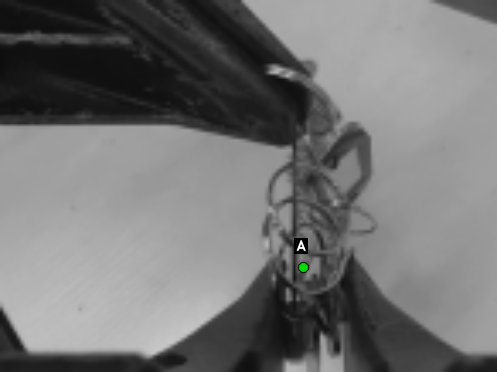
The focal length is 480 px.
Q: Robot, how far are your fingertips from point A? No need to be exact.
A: 3 cm
